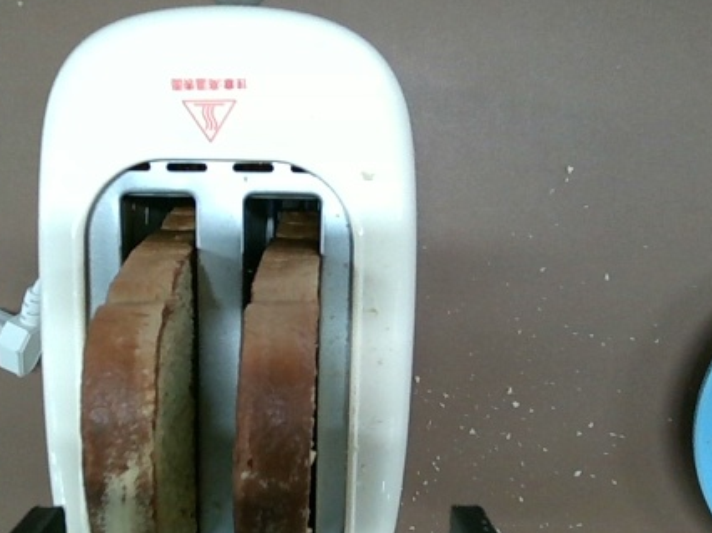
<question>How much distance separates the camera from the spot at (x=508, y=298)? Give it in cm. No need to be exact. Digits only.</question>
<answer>38</answer>
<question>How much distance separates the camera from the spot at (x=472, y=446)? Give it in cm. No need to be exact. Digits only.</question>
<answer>39</answer>
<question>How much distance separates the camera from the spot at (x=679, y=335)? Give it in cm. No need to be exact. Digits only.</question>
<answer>38</answer>
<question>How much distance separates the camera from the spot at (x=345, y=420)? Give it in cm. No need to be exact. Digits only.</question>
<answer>22</answer>
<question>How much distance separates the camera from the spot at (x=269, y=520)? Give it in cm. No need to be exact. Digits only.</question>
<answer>15</answer>
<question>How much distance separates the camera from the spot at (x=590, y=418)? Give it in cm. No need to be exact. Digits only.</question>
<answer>39</answer>
